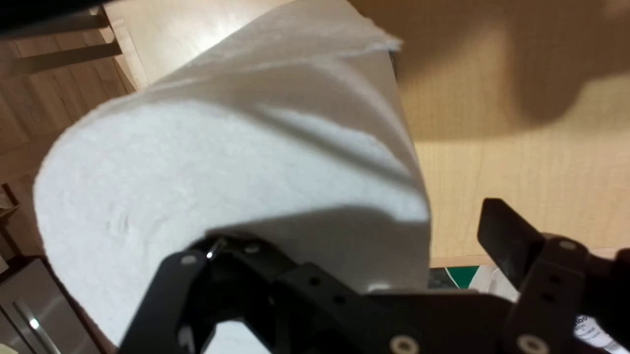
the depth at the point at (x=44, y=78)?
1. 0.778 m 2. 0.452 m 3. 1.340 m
3

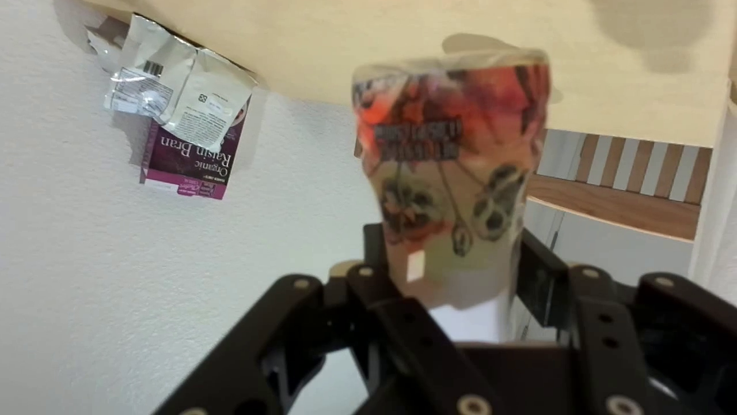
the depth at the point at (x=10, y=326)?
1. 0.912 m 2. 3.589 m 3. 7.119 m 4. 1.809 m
1

